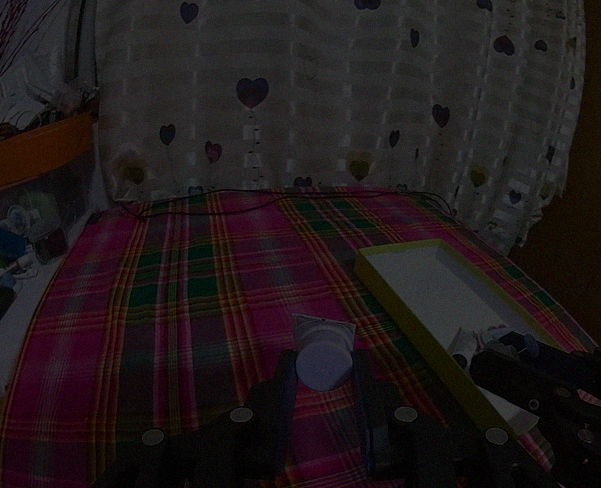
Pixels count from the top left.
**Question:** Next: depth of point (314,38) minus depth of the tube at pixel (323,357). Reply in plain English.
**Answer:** The depth of point (314,38) exceeds that of the tube at pixel (323,357) by 40.2 centimetres.

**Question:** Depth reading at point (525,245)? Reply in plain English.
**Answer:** Point (525,245) is at a depth of 94.5 centimetres.

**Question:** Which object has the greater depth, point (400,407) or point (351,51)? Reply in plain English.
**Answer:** For point (400,407) versus point (351,51), the deeper object is point (351,51).

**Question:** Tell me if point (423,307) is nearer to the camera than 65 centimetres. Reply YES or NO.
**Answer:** YES.

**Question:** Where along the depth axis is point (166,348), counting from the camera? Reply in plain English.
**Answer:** From where the picture was taken, point (166,348) is about 25.7 centimetres away.

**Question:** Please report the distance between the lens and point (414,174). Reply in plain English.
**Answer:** In this image, the depth of point (414,174) is roughly 77.5 centimetres.

